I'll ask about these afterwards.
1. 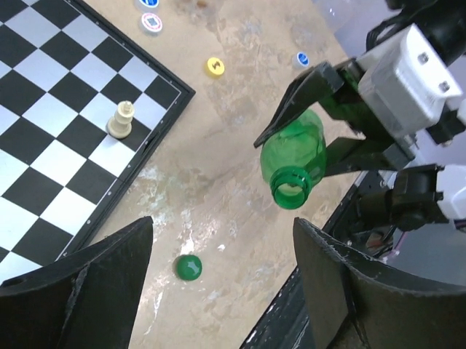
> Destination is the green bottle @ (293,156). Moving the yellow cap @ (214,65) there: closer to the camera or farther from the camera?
closer
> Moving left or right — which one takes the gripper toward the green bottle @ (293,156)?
right
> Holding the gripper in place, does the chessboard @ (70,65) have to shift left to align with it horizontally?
no
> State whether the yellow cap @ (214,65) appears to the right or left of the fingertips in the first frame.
left
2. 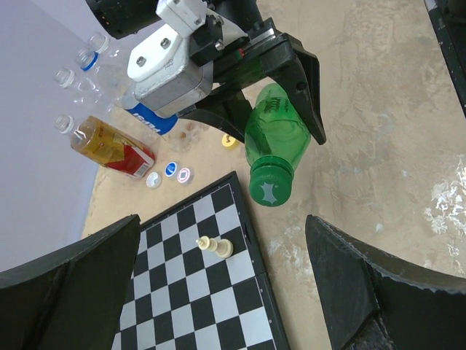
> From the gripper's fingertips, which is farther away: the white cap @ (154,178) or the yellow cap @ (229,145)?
white cap
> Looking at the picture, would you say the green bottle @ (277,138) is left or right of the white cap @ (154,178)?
right
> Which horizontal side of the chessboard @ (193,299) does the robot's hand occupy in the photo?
right
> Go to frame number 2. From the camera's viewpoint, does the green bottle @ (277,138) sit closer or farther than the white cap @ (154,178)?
closer
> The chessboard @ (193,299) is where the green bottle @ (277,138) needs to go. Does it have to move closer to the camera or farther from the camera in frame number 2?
farther
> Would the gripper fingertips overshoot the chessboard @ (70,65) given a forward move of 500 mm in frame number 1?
yes
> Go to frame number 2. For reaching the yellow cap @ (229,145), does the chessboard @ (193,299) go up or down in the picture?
up
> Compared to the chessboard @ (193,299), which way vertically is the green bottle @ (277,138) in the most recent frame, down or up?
up
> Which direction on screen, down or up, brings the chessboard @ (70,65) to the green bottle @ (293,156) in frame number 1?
down
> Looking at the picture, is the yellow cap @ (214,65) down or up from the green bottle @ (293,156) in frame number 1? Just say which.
up
